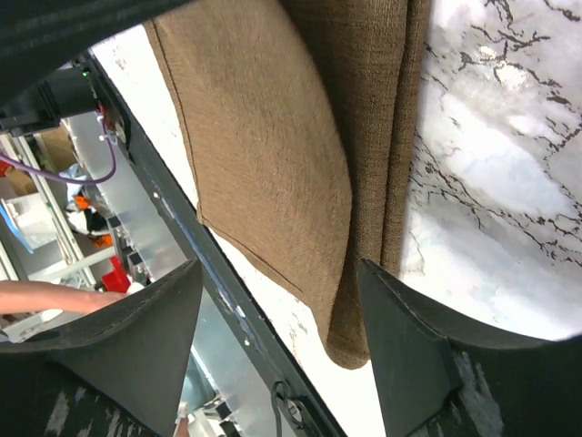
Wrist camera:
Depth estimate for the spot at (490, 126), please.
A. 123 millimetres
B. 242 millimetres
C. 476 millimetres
A. 123 millimetres
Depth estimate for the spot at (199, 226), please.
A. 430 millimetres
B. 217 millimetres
A. 430 millimetres
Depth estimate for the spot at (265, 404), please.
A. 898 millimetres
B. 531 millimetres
B. 531 millimetres
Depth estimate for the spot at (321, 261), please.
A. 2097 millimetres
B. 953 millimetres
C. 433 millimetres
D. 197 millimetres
D. 197 millimetres
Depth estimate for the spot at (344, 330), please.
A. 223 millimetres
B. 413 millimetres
A. 223 millimetres
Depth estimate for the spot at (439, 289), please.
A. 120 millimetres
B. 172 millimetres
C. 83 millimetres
B. 172 millimetres
